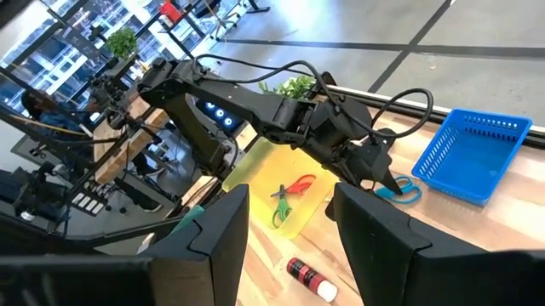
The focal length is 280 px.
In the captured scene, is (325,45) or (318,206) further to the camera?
(325,45)

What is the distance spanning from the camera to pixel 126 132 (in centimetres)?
167.4

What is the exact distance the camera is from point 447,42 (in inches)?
70.96

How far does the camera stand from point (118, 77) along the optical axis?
1785 mm

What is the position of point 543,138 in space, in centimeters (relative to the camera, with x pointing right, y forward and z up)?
(42.4, 42.7, 1.9)

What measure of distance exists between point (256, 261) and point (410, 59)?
73.35 inches

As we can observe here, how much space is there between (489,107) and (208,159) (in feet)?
4.747

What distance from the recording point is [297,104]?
462mm

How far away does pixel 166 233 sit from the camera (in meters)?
0.757

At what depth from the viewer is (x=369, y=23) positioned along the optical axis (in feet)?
8.139

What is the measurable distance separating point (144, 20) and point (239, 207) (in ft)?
13.856

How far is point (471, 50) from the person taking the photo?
165.3 cm

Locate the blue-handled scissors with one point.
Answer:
(388, 193)

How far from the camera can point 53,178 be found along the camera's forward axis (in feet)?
6.054

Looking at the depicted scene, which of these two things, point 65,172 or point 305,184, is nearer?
point 305,184

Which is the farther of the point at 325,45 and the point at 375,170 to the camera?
the point at 325,45

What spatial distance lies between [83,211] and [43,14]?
282.9cm

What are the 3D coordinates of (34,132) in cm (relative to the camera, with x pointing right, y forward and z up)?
(-129.9, 150.6, 10.4)
